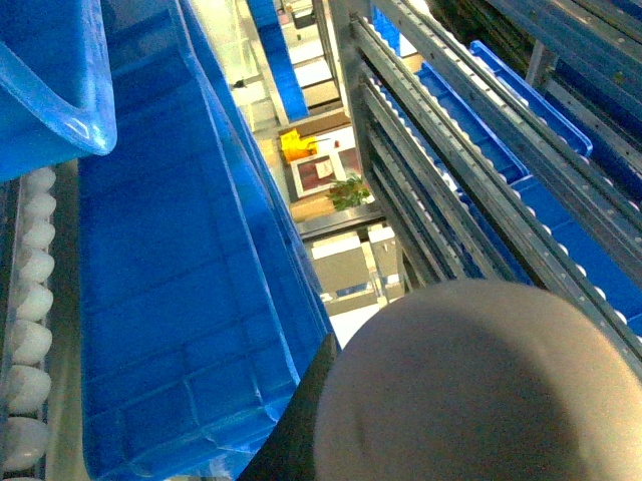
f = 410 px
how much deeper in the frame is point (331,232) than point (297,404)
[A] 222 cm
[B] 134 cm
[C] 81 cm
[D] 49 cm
[B]
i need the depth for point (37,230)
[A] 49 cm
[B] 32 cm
[B]
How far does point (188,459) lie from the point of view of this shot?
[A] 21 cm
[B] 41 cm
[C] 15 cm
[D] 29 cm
[D]
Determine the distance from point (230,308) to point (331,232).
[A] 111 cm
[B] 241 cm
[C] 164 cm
[A]
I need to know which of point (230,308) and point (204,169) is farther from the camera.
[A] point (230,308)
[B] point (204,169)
[B]
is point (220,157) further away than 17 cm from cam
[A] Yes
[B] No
[A]
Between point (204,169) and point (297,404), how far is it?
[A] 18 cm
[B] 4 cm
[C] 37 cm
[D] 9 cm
[C]
